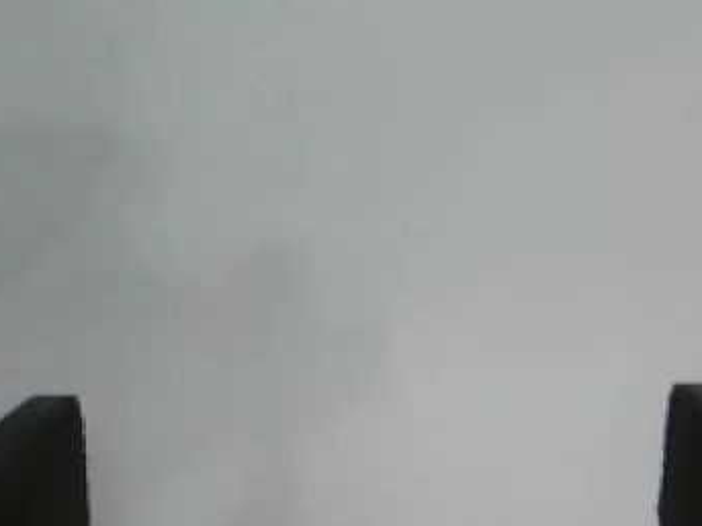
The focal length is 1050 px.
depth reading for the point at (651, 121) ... 428 mm
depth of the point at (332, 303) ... 388 mm
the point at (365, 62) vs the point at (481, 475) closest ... the point at (481, 475)
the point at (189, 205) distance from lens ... 415 mm
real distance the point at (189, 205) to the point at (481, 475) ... 156 mm
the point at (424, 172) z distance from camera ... 420 mm
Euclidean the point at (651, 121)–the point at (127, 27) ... 234 mm
